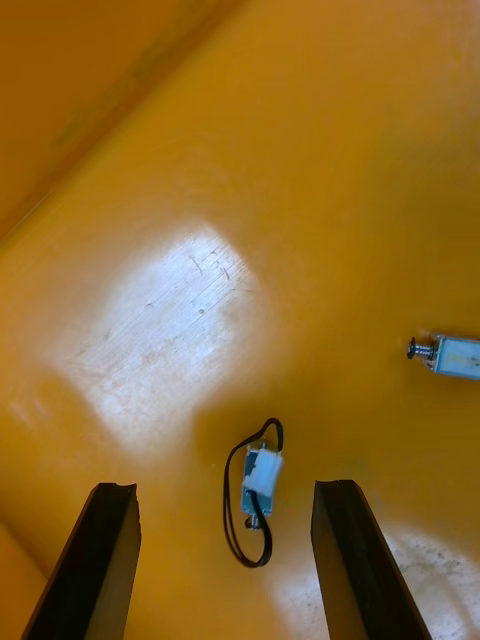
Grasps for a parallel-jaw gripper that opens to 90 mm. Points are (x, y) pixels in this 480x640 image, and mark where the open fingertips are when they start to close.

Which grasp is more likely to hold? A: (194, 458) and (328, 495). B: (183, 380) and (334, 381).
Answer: A

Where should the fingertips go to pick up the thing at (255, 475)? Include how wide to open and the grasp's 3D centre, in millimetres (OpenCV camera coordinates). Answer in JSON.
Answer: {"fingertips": [[211, 474], [307, 495]], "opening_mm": 33, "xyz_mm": [10, 60, 134]}

